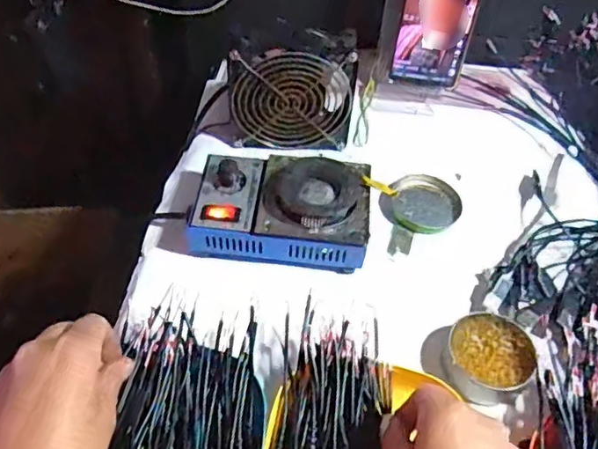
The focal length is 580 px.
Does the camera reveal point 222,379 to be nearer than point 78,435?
No

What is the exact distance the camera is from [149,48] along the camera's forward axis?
78.3cm

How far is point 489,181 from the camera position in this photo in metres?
0.580

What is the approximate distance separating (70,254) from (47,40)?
0.315 metres

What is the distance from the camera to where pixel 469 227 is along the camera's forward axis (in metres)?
0.536

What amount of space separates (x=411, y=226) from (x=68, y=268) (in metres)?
0.567

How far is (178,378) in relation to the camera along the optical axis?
399 mm

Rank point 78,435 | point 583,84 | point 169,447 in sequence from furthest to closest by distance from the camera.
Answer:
point 583,84 → point 169,447 → point 78,435

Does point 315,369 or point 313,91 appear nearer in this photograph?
point 315,369

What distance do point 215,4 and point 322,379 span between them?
47.5 cm

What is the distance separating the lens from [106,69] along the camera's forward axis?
0.781 m

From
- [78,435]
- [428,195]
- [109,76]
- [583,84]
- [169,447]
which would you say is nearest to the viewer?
[78,435]

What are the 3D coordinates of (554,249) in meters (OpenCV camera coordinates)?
(0.225, 0.022, 0.516)

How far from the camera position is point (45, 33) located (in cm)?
71.3

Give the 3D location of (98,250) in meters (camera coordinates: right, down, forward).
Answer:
(-0.311, 0.040, 0.882)

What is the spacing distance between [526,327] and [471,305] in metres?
0.045

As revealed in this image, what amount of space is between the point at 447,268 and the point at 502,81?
28.7 centimetres

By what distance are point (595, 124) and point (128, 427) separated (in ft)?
1.811

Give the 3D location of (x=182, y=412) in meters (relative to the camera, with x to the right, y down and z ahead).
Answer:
(-0.079, 0.128, 0.388)

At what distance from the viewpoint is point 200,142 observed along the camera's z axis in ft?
1.954

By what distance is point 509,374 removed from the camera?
0.433 meters

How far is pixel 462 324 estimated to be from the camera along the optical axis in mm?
450

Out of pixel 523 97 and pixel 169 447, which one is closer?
pixel 169 447
